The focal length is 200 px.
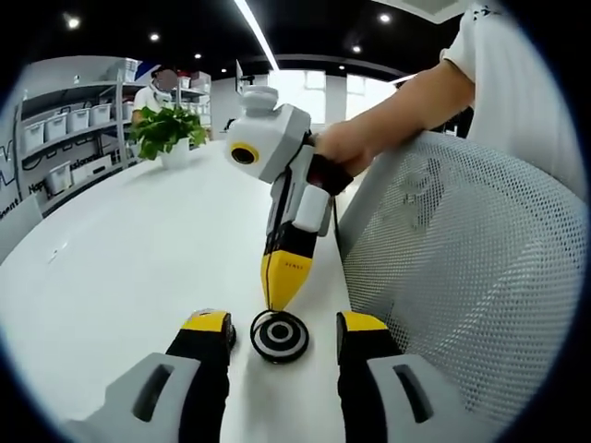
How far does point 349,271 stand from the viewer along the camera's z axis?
24.9 centimetres

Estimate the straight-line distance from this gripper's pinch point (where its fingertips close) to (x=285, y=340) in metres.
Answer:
0.030

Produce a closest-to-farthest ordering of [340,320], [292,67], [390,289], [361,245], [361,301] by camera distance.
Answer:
[340,320] < [390,289] < [361,301] < [361,245] < [292,67]

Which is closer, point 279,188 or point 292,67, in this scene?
point 279,188

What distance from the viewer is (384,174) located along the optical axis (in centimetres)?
24.0

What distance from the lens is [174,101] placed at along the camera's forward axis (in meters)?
2.543

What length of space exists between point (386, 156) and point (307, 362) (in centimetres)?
26.8

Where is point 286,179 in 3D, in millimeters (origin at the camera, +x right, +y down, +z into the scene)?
(-4, -45, 188)

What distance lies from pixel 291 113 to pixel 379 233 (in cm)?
16.7

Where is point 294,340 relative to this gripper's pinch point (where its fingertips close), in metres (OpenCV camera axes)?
(-0.001, 0.027, 0.013)

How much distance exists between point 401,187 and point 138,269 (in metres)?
0.356

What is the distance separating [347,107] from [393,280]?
5.855 metres

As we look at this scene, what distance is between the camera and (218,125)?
4.644 m

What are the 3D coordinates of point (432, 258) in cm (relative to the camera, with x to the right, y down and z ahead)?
(12.7, 3.0, 14.0)

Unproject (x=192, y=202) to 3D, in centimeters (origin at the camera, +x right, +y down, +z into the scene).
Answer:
(-21.7, -5.0, 39.1)

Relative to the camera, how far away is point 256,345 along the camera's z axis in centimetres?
12.4

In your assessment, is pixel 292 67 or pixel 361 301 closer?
pixel 361 301

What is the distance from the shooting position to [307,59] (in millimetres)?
3711

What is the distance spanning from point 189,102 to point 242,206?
13.553ft

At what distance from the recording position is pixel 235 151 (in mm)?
166

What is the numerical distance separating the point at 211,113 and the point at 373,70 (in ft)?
15.765

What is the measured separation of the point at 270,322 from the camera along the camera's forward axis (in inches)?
5.50

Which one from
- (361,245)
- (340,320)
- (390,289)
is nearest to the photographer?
(340,320)

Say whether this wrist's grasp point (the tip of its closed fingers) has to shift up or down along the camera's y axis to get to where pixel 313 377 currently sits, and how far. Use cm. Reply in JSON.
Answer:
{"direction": "down", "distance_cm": 5.6}

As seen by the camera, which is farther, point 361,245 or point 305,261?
point 361,245

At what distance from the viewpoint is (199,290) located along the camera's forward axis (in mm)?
186

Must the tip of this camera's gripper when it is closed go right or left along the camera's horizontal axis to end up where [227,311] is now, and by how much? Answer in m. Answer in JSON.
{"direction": "left", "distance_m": 0.064}
